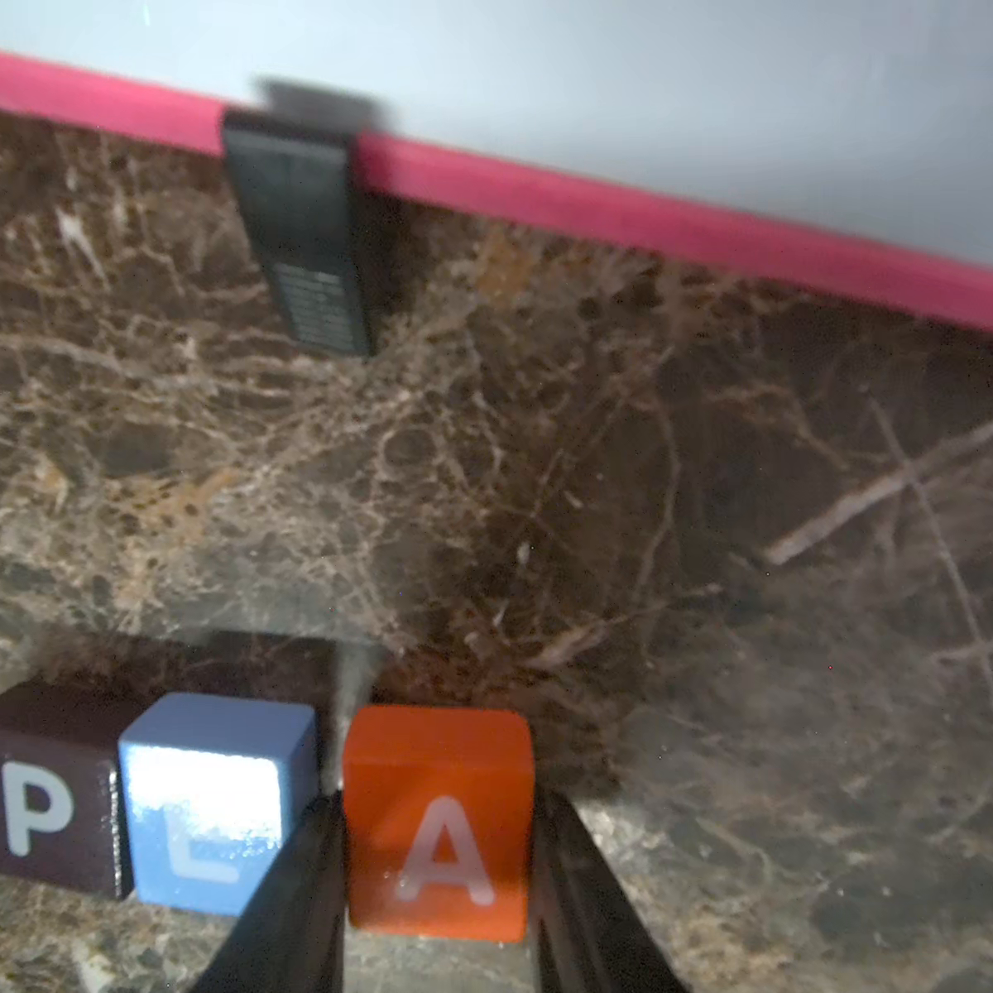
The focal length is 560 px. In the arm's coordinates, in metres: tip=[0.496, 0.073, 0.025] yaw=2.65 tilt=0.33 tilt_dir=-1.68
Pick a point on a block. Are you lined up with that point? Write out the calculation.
Block: at (438, 816)
Going straight down, the gripper lands at: (433, 827)
Error right in the image ≈ 0.002 m
Error up in the image ≈ 0.009 m
Image right, in the arm's axes = (cos(yaw), sin(yaw)) = (cos(2.65), sin(2.65)) = (-0.882, 0.472)
Image up, in the arm's axes = (-sin(yaw), cos(yaw)) = (-0.472, -0.882)
Move = error right × image right + error up × image up = 0.002 × (-0.882, 0.472) + 0.009 × (-0.472, -0.882) = (-0.006, -0.007) m
Target = tip + move = (0.496, 0.073) + (-0.006, -0.007) = (0.490, 0.066) m
Distance to move = √((-0.006)² + (-0.007)²) = 0.009 m
Lined up (within 0.02 m)? 0.009 < 0.02, so yes
